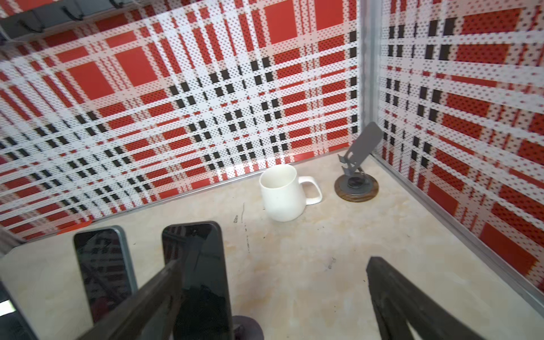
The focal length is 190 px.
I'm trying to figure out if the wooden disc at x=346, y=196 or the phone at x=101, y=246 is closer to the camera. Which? phone
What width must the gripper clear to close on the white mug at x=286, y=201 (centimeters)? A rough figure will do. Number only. 11
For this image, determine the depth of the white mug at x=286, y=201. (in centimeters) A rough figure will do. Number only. 38
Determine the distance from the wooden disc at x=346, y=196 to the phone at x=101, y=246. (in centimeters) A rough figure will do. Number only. 41
